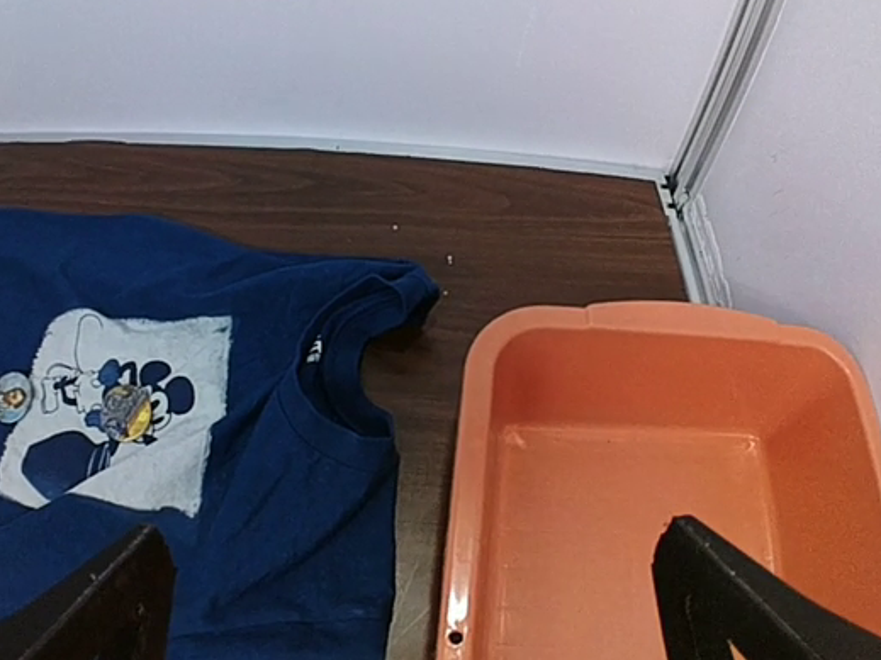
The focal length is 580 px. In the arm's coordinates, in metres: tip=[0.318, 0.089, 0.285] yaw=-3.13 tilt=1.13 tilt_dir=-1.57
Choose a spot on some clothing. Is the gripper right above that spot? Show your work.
Clothing: pixel (75, 379)
Going straight down, the gripper lands at: (403, 639)
Gap right in the image ≈ -0.258 m
Gap up in the image ≈ 0.168 m
Image right, in the arm's axes = (cos(yaw), sin(yaw)) = (cos(-3.13), sin(-3.13)) = (-1.000, -0.012)
Image up, in the arm's axes = (-sin(yaw), cos(yaw)) = (0.012, -1.000)
Move = gap right * image right + gap up * image up = -0.258 * (-1.000, -0.012) + 0.168 * (0.012, -1.000) = (0.260, -0.165) m
Target = tip + move = (0.318, 0.089) + (0.260, -0.165) = (0.578, -0.076) m
Distance to move = sqrt(0.260^2 + (-0.165)^2) = 0.308 m
Lined up (within 0.02 m)? 0.308 >= 0.02, so no
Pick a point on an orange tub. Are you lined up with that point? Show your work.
Orange tub: pixel (613, 419)
Going straight down, the gripper lands at: (403, 639)
Gap right in the image ≈ 0.151 m
Gap up in the image ≈ 0.143 m
Image right, in the arm's axes = (cos(yaw), sin(yaw)) = (cos(-3.13), sin(-3.13)) = (-1.000, -0.012)
Image up, in the arm's axes = (-sin(yaw), cos(yaw)) = (0.012, -1.000)
Move = gap right * image right + gap up * image up = 0.151 * (-1.000, -0.012) + 0.143 * (0.012, -1.000) = (-0.149, -0.145) m
Target = tip + move = (0.318, 0.089) + (-0.149, -0.145) = (0.169, -0.056) m
Distance to move = sqrt((-0.149)^2 + (-0.145)^2) = 0.208 m
Lined up (within 0.02 m)? 0.208 >= 0.02, so no
